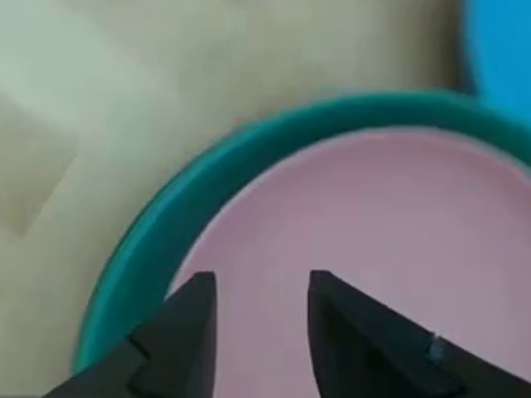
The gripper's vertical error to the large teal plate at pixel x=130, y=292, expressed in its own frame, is 45 mm down.
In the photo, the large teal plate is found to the left of the gripper.
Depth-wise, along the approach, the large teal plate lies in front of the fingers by 75 mm.
